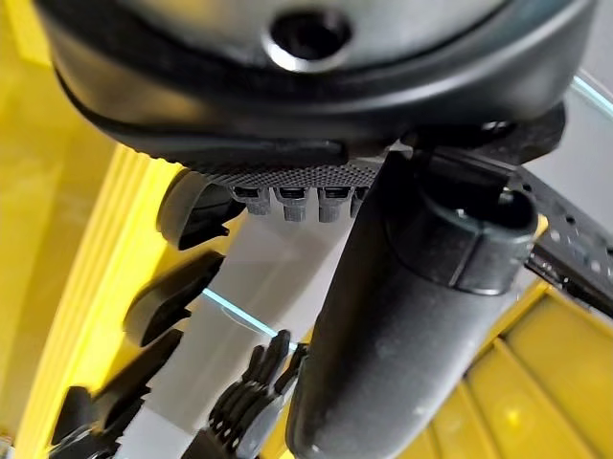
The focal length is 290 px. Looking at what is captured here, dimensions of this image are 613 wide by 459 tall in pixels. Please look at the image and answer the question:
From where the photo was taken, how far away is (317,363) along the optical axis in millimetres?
82

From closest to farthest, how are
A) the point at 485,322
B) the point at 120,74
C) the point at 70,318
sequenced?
the point at 120,74, the point at 485,322, the point at 70,318

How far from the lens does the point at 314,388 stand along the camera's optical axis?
0.08 m

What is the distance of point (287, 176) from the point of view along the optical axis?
89 millimetres

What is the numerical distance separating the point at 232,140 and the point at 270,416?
0.26 m

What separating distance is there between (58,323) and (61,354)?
5.7 cm

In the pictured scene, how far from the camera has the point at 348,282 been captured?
6.9 cm

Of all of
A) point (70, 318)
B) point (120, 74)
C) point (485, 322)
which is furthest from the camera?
point (70, 318)

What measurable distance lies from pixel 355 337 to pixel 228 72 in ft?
0.20

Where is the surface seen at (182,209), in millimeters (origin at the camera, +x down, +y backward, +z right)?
(-46, -400, -191)

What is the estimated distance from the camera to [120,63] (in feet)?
0.14

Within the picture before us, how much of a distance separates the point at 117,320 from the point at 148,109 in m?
0.58

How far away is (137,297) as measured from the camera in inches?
19.68

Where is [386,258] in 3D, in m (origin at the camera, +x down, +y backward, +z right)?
(0.003, -0.061, 0.014)

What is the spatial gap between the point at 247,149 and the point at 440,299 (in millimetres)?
51

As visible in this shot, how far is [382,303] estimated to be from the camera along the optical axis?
6.5cm

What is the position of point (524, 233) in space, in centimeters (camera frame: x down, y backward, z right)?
(-0.2, -5.5, 3.8)

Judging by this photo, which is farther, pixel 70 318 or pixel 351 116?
pixel 70 318

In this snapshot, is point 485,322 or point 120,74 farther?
point 485,322

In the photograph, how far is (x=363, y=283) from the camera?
0.07m

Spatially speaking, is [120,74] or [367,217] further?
[367,217]

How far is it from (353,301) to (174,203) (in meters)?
0.40

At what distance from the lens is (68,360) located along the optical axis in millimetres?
443
